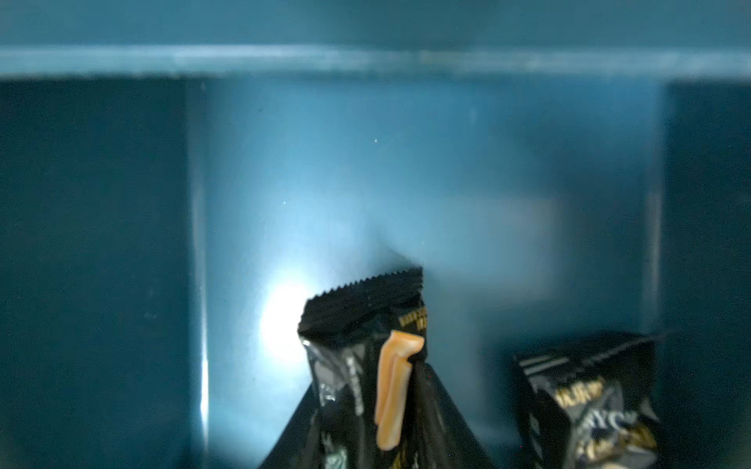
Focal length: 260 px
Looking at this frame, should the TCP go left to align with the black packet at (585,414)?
no
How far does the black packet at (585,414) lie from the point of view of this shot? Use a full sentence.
Relative to the camera, the black packet at (585,414) sits at a depth of 0.080 m.
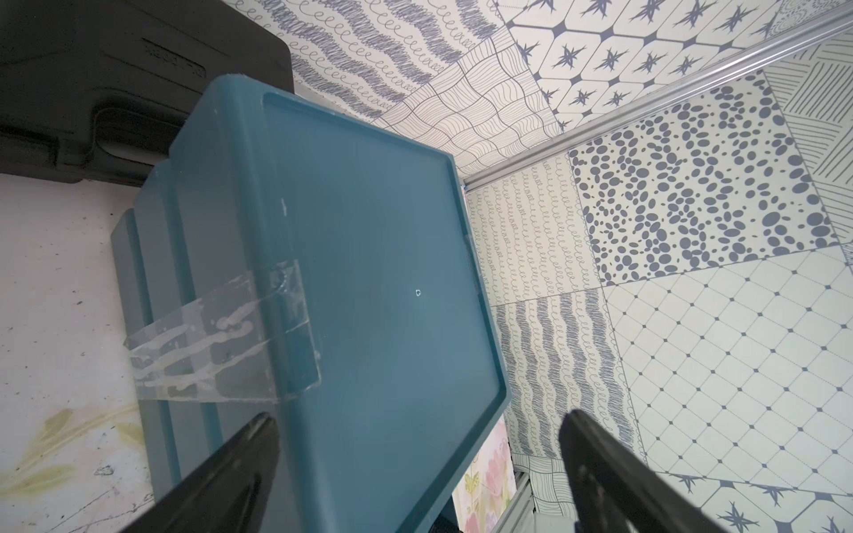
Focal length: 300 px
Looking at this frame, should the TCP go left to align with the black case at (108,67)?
yes
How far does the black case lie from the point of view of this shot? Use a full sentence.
Relative to the camera, the black case sits at a depth of 0.214 m.
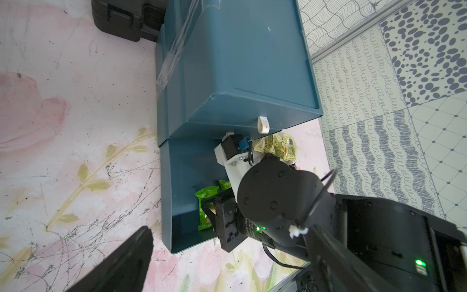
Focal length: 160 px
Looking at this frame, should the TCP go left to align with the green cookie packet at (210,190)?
yes
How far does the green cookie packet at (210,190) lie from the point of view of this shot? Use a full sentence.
Relative to the camera, the green cookie packet at (210,190) sits at a depth of 0.338 m.
